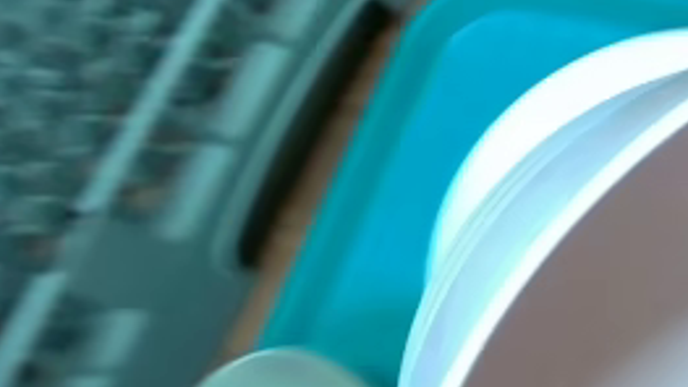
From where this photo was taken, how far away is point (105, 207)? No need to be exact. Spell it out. Thirty-six centimetres
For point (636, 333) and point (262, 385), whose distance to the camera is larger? Point (262, 385)
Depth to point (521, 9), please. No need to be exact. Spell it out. Forty centimetres
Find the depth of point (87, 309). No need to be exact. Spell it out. Thirty-seven centimetres
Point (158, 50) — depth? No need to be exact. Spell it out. Fifty-one centimetres
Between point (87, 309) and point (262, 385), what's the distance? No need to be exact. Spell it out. Eight centimetres
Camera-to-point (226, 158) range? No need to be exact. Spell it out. Thirty-nine centimetres
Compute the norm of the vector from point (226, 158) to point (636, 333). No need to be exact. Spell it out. Twenty-eight centimetres
